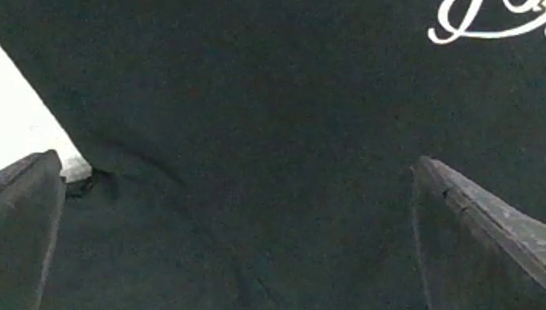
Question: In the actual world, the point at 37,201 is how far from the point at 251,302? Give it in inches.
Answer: Approximately 6.1 inches.

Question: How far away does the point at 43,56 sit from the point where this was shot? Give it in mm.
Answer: Roughly 217 millimetres from the viewpoint.

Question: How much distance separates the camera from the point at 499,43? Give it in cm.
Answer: It's 25.3 centimetres away.

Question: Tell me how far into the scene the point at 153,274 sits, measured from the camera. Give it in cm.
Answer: That's 26.2 centimetres.

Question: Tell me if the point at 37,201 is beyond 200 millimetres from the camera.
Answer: no

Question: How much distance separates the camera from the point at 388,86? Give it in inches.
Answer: Approximately 9.8 inches.

